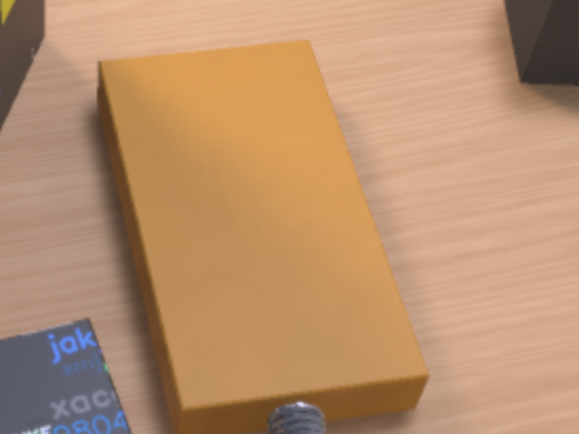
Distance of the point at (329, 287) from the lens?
50.8 centimeters
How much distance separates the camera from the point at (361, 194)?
53.7 centimeters
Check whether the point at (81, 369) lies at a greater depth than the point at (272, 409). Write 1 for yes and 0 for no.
0
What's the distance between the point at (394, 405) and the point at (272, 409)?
4.8 centimeters
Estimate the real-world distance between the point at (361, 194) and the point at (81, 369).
25.4 centimeters
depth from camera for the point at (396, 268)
54.9 centimeters
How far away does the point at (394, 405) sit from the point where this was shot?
50.2 centimeters
